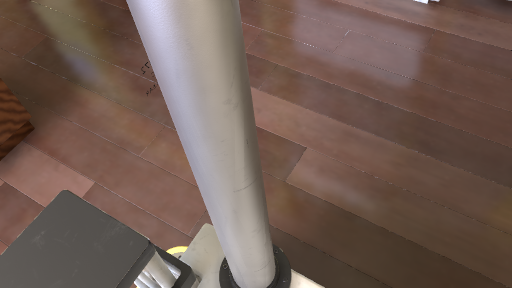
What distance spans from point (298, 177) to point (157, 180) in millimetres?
431

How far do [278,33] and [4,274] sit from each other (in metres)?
1.415

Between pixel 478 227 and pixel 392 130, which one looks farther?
pixel 392 130

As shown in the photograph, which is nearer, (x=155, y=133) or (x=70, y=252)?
(x=70, y=252)

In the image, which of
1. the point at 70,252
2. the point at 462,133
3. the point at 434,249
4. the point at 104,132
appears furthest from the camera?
the point at 104,132

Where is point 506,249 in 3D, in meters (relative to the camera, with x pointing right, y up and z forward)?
(0.644, -0.271, 1.104)

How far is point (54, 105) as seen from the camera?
154.1 cm

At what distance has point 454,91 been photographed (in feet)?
4.664

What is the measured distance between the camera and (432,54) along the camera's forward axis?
152.8cm

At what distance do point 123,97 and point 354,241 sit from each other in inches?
36.84

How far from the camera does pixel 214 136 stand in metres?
0.255

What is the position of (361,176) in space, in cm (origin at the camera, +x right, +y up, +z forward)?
(31.1, -9.6, 126.4)

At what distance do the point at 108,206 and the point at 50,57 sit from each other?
2.526ft

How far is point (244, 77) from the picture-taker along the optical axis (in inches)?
9.40

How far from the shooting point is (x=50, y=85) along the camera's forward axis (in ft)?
5.261

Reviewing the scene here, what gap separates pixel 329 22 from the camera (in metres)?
1.676

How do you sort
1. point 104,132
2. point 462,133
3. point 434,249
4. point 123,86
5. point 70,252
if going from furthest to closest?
point 123,86 → point 104,132 → point 462,133 → point 434,249 → point 70,252

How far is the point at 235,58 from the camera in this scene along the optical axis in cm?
22.0

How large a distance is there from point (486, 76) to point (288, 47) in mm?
689

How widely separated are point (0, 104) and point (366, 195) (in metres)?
1.098

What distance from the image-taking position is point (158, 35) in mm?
195

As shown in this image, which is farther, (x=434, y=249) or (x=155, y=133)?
(x=155, y=133)

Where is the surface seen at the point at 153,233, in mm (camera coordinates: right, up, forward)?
(-290, -253, 1214)
